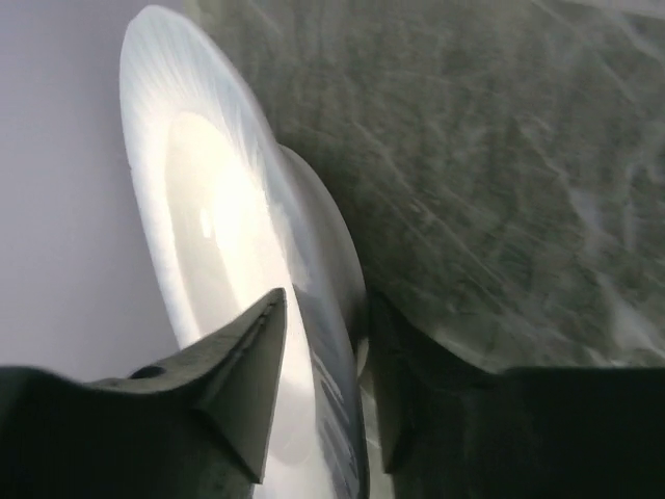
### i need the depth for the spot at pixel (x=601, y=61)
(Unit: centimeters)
8.7

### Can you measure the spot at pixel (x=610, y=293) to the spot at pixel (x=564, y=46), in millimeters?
59

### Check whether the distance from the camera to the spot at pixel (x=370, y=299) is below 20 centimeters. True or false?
True

